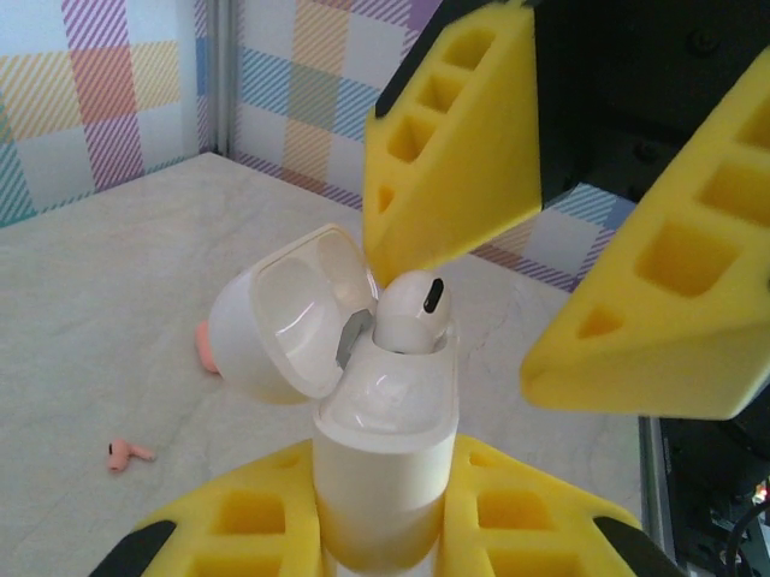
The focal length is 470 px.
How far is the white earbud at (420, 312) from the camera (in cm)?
9.7
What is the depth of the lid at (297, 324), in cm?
6.8
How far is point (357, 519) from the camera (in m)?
0.064
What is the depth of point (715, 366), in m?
0.066
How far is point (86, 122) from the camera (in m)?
0.598
